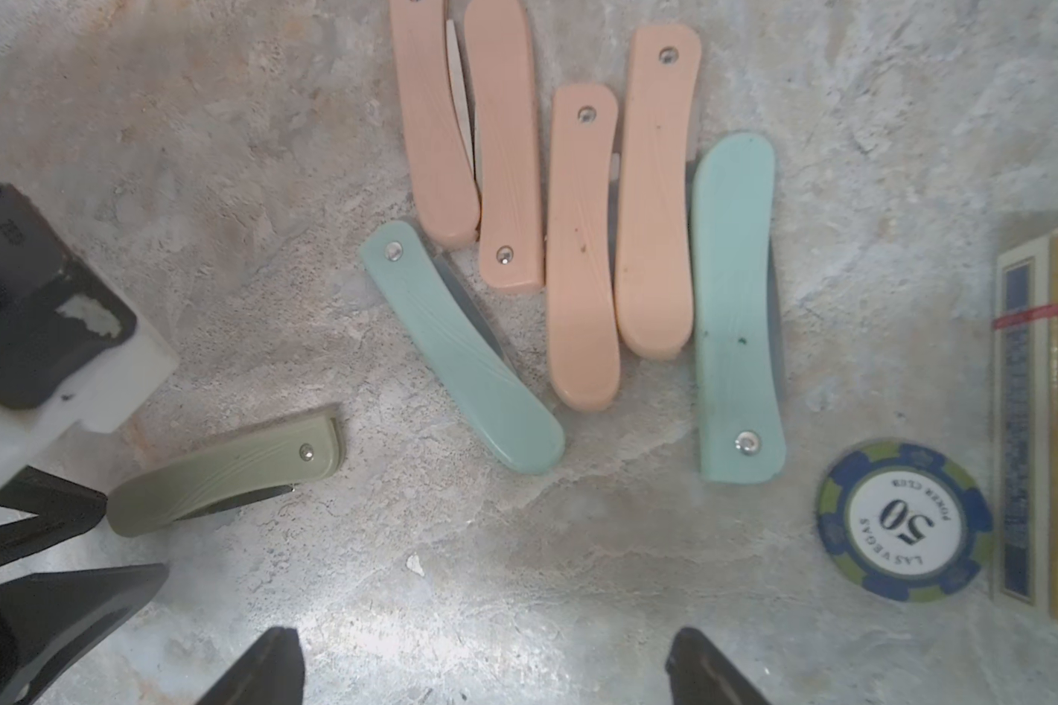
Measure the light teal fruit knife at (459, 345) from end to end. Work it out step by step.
Physical span ≈ 9.7 cm
Endpoints: (377, 230), (547, 469)
Span in the image = √((547 − 377)² + (469 − 230)²) = 293 px
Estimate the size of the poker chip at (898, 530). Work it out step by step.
Physical span ≈ 4.0 cm
Endpoints: (864, 587), (944, 456)
Span in the image = √((944 − 864)² + (587 − 456)²) = 153 px
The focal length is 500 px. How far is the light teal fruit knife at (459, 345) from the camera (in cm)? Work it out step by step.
Depth = focal length × physical span / span in the image = 500 × 9.7 / 293 = 16.6 cm
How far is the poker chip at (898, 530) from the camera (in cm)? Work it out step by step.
Depth = focal length × physical span / span in the image = 500 × 4.0 / 153 = 13.1 cm
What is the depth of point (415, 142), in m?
0.18
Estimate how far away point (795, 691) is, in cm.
14.1
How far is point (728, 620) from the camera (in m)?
0.15
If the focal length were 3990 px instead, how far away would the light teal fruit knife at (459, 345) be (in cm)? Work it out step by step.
Depth = focal length × physical span / span in the image = 3990 × 9.7 / 293 = 132.1 cm
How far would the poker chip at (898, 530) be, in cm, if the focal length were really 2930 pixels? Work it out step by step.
Depth = focal length × physical span / span in the image = 2930 × 4.0 / 153 = 76.6 cm
